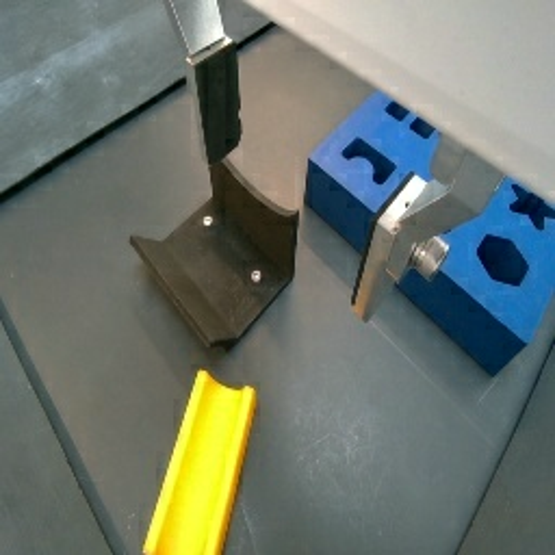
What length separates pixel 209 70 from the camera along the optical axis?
0.14 metres

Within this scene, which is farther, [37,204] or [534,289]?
[37,204]

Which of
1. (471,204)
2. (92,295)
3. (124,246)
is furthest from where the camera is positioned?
(124,246)

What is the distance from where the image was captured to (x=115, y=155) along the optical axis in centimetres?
42.1

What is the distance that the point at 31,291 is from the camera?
13.20 inches

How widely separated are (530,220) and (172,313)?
1.130 ft

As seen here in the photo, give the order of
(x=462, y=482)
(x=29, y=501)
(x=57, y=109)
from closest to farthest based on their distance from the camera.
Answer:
(x=29, y=501)
(x=462, y=482)
(x=57, y=109)

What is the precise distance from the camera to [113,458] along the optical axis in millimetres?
270

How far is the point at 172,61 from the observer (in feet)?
1.54

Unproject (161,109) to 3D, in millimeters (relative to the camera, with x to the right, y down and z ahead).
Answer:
(-150, -173, 461)

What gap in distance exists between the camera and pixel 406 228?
0.11 metres

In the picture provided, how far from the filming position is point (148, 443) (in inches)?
10.83

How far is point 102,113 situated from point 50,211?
0.12 metres

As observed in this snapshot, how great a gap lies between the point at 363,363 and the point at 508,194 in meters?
0.19

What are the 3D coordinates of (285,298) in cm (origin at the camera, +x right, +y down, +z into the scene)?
(1.4, 1.5, 33.4)

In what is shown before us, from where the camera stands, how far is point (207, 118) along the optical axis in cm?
14.9

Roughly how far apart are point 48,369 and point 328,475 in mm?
253

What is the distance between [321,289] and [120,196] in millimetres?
246

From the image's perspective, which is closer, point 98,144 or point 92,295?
point 92,295

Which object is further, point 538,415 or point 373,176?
point 373,176

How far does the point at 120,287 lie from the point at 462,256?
0.32m

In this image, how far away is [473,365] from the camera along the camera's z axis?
304 millimetres

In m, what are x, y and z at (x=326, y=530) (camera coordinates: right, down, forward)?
(0.041, 0.141, 0.249)
